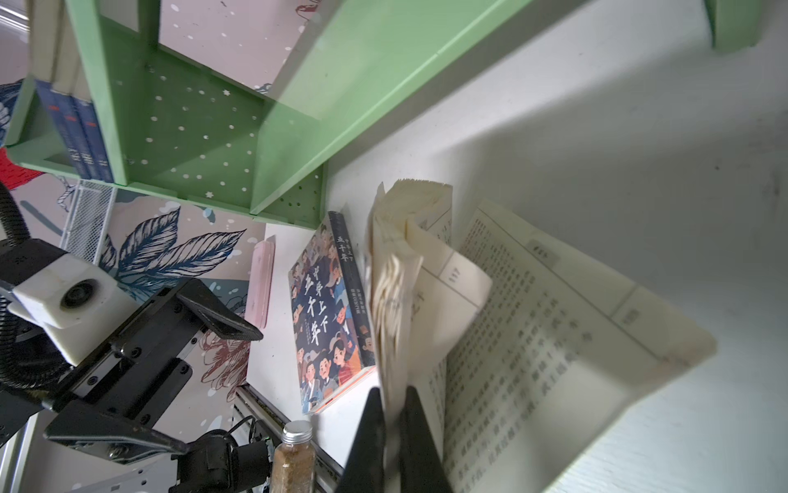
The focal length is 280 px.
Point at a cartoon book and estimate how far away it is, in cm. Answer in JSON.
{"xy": [335, 355], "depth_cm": 36.4}
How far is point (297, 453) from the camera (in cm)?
38.9
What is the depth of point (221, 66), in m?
0.694
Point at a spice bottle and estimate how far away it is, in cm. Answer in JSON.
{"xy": [294, 456], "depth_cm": 38.6}
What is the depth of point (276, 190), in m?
0.343
